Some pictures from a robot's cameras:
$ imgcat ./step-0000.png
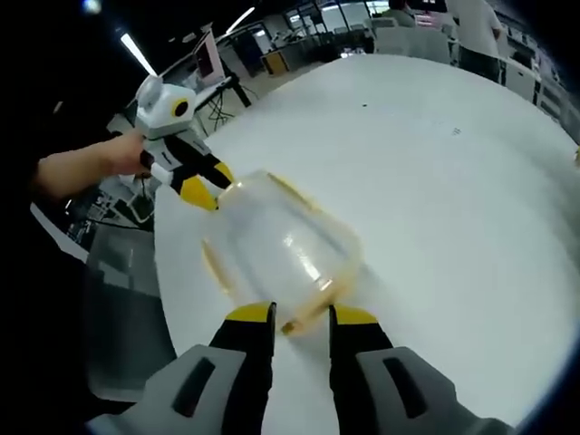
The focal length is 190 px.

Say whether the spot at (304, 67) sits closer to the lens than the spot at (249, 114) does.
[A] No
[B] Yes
[A]
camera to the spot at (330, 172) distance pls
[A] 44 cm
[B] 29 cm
[B]
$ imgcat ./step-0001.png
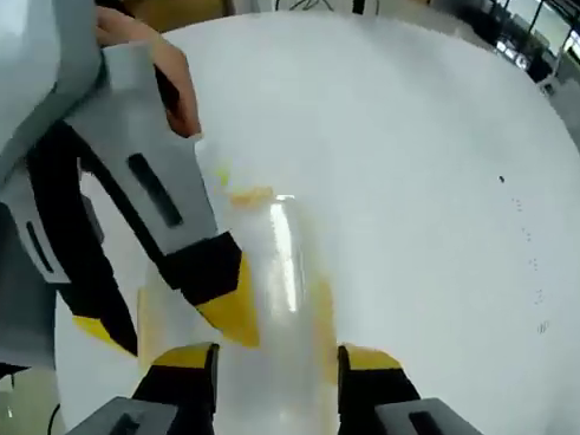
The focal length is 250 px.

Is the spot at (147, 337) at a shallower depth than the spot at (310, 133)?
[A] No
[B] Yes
[B]
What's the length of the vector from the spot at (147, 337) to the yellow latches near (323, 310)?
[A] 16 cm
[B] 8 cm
[A]
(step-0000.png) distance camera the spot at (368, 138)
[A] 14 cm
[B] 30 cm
[B]
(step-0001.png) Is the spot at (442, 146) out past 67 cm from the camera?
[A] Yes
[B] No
[B]
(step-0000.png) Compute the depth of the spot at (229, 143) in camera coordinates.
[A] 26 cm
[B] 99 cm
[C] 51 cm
[C]
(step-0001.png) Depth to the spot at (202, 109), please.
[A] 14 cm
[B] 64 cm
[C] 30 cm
[C]
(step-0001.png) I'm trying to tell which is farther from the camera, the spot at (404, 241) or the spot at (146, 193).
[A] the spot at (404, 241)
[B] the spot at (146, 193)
[A]
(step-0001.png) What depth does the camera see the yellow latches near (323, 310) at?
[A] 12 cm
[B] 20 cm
[B]
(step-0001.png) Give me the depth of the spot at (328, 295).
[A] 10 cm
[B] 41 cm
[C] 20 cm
[C]
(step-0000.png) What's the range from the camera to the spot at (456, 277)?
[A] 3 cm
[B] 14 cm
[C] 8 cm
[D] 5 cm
[B]
